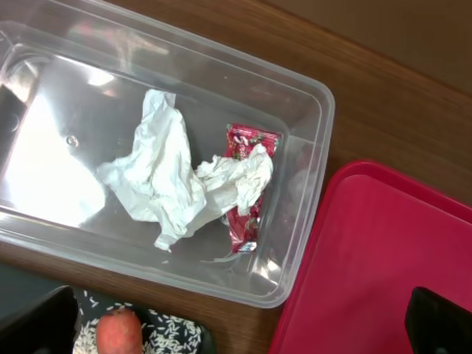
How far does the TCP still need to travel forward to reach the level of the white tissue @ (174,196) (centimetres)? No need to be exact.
20cm
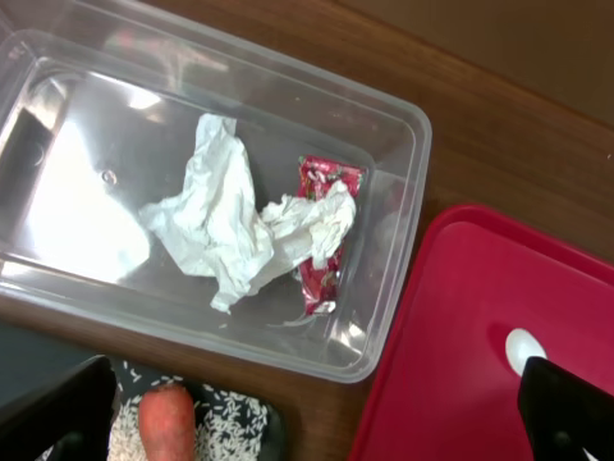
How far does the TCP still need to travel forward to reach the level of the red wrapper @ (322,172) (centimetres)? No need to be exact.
26cm
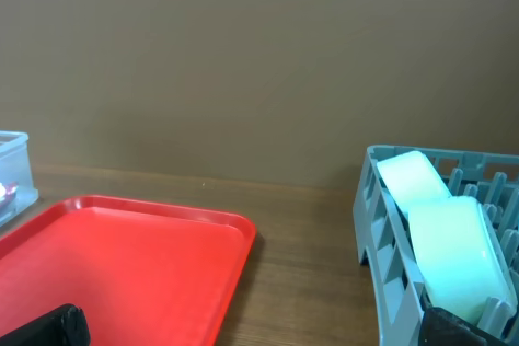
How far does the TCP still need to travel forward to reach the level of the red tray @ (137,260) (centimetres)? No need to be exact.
28cm
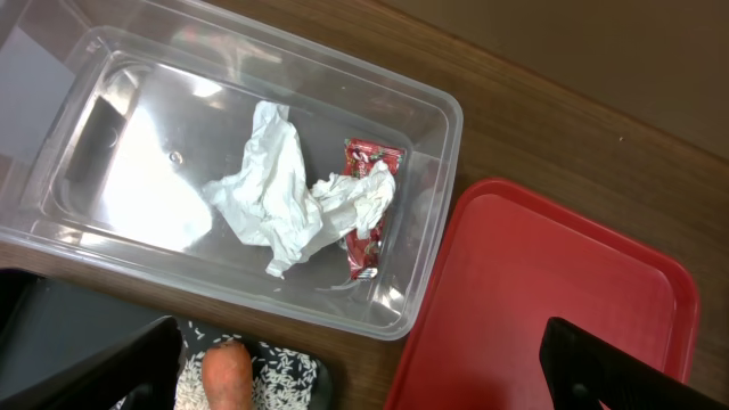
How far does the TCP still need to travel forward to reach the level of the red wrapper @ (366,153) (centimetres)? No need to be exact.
26cm
